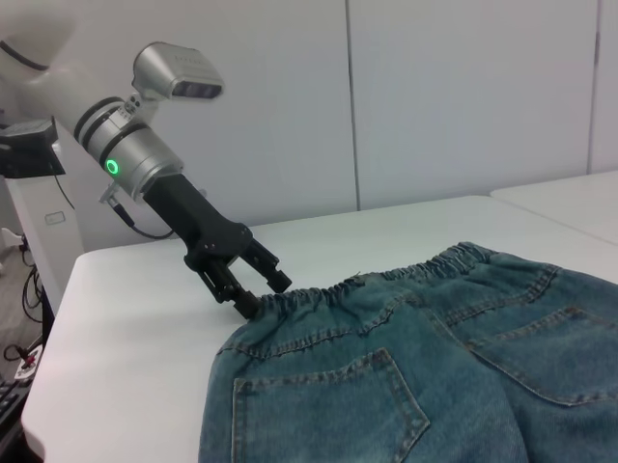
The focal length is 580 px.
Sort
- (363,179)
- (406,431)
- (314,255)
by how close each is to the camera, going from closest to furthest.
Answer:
1. (406,431)
2. (314,255)
3. (363,179)

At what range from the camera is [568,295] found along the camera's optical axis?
510 millimetres

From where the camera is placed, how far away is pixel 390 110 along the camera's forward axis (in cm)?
80.6

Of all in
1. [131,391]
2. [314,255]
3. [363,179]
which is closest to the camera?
[131,391]

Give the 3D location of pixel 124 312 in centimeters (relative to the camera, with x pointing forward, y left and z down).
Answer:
(58.1, 18.9, 7.8)

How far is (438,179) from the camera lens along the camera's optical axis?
2.821 ft

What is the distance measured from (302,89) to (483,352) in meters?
0.456

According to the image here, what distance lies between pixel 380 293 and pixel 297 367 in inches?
4.84

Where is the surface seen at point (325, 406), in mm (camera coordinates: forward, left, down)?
(397, -7, 118)

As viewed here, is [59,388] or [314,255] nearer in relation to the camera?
[59,388]

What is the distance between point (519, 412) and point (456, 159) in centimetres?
52.8

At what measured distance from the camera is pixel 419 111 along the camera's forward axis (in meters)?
0.815

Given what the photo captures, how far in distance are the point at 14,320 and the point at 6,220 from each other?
0.710 m

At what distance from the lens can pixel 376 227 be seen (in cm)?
76.6

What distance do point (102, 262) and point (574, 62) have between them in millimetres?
695

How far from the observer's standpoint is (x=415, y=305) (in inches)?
19.60

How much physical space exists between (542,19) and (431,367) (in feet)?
1.936

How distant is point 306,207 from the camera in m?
0.835

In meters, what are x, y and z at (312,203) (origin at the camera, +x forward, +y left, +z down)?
(0.834, 0.004, -0.043)

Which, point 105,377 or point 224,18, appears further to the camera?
point 224,18

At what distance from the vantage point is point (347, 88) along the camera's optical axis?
78.3 cm

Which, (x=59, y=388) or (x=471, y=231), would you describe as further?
(x=471, y=231)

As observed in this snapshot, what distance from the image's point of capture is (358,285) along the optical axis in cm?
55.9
